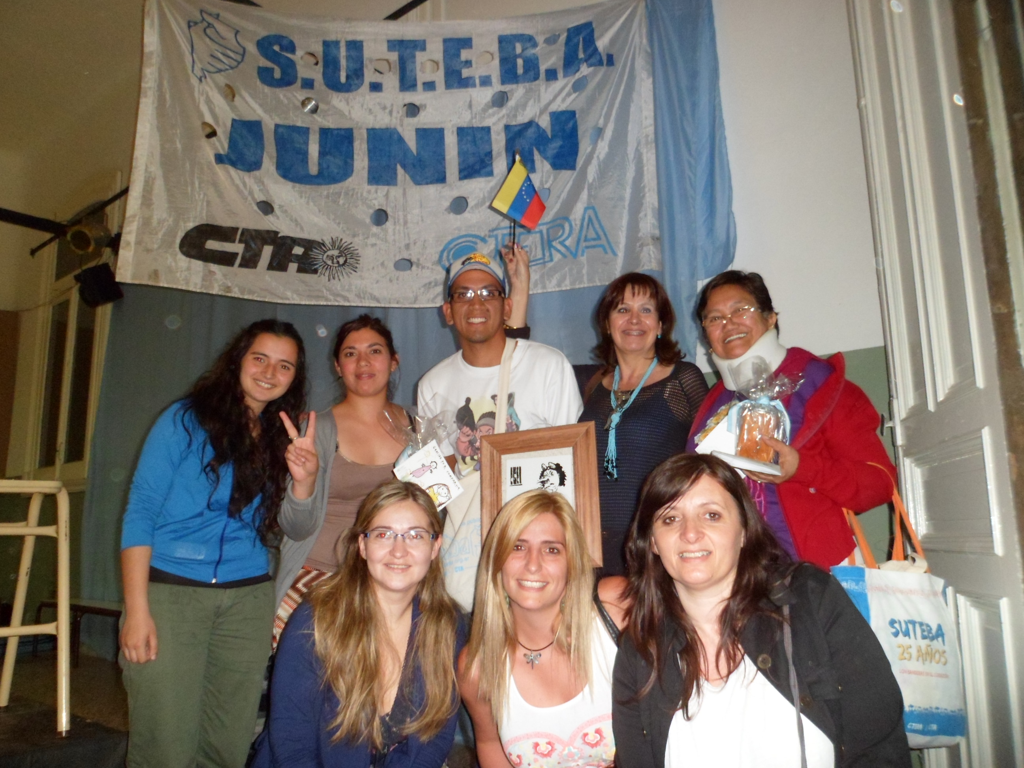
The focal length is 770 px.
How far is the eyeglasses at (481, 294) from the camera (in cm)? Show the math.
Endpoints: (449, 297), (504, 292)
True size ≈ 14.5 cm
Size in pixels = √((504 - 449)² + (297 - 292)²) = 55 px
Distance = focal length × true size / size in pixels = 770 × 14.5 / 55 = 203.0 cm
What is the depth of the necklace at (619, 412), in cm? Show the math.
Endpoints: (654, 357), (611, 479)
True size ≈ 36.1 cm
Size in pixels = √((654 - 611)² + (479 - 357)²) = 129 px
Distance = focal length × true size / size in pixels = 770 × 36.1 / 129 = 215.5 cm
